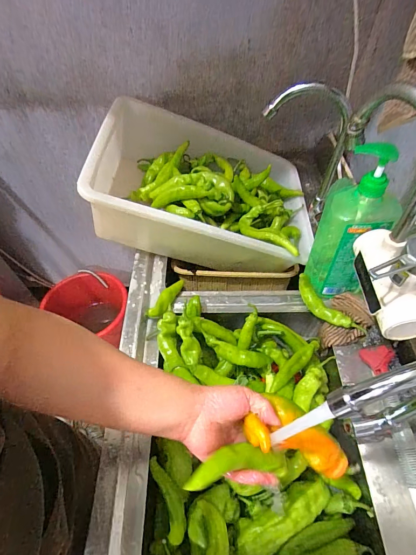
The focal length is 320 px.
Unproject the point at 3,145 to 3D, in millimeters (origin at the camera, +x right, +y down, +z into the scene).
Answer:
(-622, -401, 975)

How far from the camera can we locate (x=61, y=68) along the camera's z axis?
82.9cm

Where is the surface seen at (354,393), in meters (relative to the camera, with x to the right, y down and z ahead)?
(0.122, 0.096, 0.266)

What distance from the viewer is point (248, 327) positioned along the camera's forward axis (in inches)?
22.59

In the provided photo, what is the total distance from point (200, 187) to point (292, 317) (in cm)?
33.4

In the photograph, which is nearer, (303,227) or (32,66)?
(303,227)

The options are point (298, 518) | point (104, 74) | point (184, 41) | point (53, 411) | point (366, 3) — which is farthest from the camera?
point (104, 74)

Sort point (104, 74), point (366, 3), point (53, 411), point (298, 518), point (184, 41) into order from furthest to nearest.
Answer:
1. point (104, 74)
2. point (184, 41)
3. point (366, 3)
4. point (298, 518)
5. point (53, 411)

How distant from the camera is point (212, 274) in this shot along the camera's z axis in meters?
0.703

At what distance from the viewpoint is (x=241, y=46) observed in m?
0.649

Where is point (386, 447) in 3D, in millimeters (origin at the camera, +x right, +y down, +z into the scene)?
(263, 250, 472)

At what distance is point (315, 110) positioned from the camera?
2.521 ft

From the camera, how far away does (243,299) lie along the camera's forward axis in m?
0.626

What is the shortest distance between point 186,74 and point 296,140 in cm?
32.3

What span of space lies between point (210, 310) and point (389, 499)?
38.5cm

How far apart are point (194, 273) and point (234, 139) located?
15.23 inches

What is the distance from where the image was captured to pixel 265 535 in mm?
444

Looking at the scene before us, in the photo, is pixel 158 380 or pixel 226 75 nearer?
pixel 158 380

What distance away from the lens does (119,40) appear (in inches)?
28.67

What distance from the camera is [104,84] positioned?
834mm

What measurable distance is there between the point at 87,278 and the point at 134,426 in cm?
108.8

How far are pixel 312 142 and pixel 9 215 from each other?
1062 millimetres
